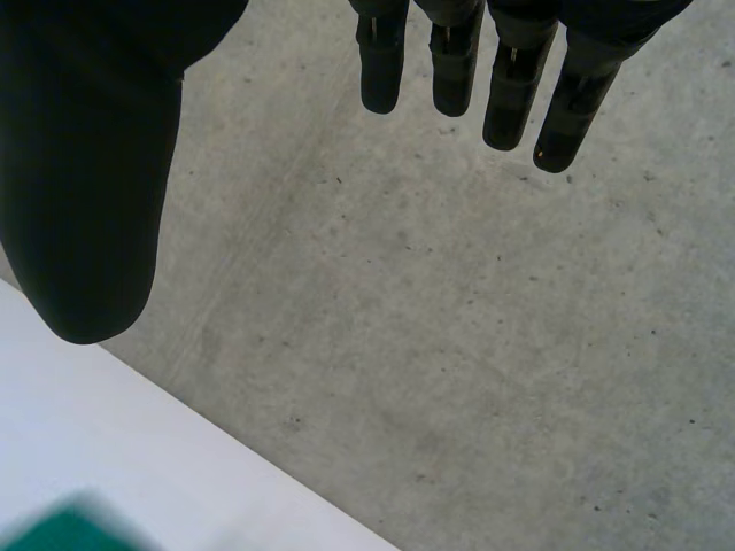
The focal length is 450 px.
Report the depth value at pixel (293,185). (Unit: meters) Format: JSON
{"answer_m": 0.698}
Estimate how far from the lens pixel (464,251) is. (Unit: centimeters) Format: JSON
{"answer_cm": 66.4}
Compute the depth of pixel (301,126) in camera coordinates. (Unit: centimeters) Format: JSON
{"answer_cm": 69.7}
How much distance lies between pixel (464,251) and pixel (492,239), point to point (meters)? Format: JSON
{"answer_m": 0.044}
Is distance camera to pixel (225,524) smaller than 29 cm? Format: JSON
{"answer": false}
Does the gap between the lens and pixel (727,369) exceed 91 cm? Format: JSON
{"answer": false}
